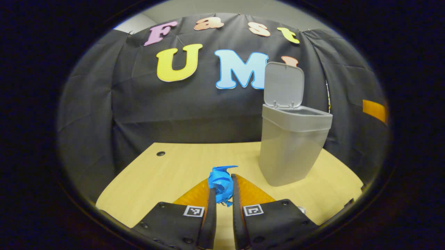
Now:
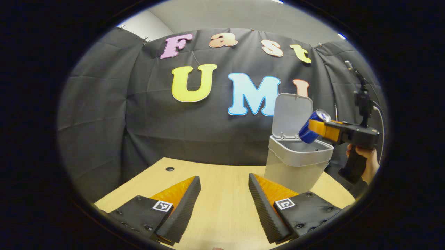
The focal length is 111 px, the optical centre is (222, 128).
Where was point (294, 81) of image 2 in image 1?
[282, 57]
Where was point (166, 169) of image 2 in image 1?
[157, 154]
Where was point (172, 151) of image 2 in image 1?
[161, 135]
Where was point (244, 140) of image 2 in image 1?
[236, 116]
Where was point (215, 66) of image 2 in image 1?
[200, 45]
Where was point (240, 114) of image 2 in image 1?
[228, 88]
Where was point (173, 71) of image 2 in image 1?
[157, 55]
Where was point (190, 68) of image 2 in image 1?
[175, 49]
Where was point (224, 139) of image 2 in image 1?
[215, 115]
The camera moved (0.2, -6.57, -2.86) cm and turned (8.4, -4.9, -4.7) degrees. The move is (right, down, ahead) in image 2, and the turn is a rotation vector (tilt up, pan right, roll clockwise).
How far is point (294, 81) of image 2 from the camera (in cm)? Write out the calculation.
In image 1: (282, 57)
Lens distortion: too large to triangulate
Depth by eye ≈ 61.2 cm
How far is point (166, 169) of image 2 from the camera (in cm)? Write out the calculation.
In image 1: (157, 154)
Lens distortion: too large to triangulate
Depth by eye ≈ 58.0 cm
